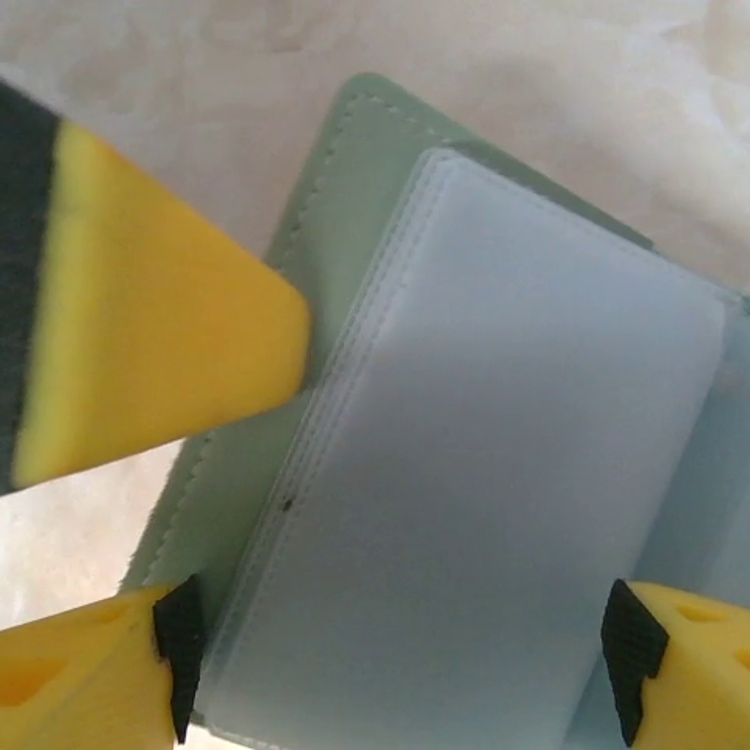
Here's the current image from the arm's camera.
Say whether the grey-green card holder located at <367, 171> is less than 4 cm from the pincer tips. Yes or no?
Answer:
No
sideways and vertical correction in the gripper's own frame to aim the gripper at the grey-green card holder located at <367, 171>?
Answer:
Left 0.5 cm and up 6.1 cm
